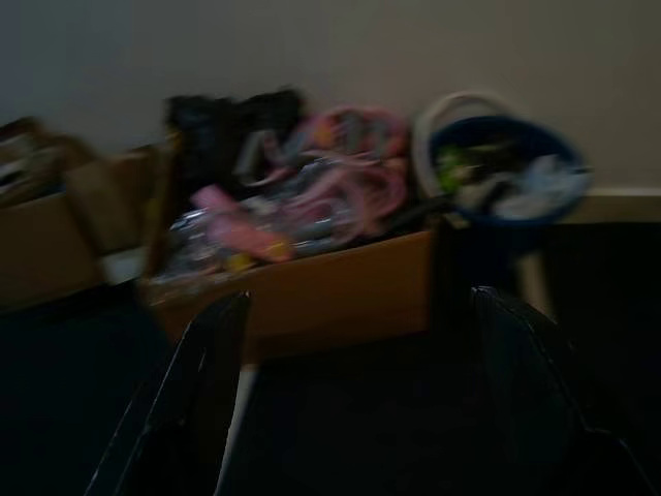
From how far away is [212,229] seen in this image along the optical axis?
2.142 ft

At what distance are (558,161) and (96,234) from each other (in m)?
1.03

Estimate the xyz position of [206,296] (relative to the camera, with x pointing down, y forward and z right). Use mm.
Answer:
(84, 682, -202)

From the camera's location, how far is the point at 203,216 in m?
0.70

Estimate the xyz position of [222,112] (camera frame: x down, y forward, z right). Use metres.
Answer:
(-0.266, 0.851, -0.219)

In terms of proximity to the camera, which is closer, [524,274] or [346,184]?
[346,184]

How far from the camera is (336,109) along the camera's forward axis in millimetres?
803

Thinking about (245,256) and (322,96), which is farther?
(322,96)

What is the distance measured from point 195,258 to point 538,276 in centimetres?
74.3

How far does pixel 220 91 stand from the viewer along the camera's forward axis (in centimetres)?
94.9

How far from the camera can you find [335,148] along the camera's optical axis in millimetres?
778

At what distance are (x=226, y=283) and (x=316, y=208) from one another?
0.644 feet

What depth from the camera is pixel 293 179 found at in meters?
0.79

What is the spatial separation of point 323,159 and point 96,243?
64.2 centimetres

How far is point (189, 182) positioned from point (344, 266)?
0.39 metres

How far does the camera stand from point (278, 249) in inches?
26.36

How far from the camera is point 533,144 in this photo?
0.86 meters

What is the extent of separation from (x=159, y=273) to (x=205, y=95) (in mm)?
458

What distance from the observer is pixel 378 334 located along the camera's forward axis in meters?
0.88

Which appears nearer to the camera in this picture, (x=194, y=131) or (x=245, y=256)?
(x=245, y=256)

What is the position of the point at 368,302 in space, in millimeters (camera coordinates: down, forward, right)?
(107, 772, 68)
